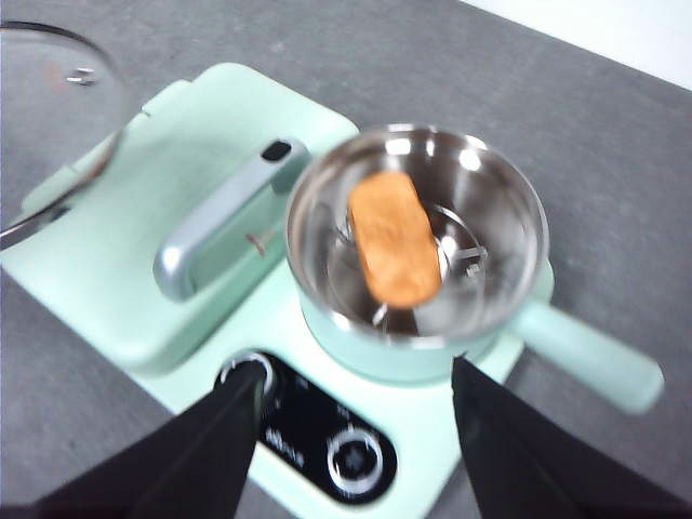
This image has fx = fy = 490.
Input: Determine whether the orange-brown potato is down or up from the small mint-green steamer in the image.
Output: up
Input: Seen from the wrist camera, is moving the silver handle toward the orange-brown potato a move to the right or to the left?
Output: right
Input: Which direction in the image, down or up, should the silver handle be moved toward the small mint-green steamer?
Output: down
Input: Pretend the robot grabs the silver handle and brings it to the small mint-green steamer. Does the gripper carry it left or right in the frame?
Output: right
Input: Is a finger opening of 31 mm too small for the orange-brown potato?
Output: yes
